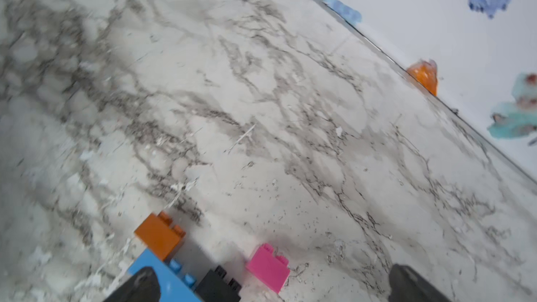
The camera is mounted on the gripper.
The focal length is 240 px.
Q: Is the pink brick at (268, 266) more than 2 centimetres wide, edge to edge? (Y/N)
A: Y
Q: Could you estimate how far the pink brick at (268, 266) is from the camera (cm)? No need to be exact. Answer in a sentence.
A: The distance between the lens and the pink brick at (268, 266) is 20 centimetres.
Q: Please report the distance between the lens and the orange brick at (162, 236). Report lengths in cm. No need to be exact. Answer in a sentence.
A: The estimated depth of the orange brick at (162, 236) from the camera is 19 centimetres.
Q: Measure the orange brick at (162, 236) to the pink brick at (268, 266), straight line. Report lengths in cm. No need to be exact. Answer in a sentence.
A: The actual distance between the orange brick at (162, 236) and the pink brick at (268, 266) is close to 9 centimetres.
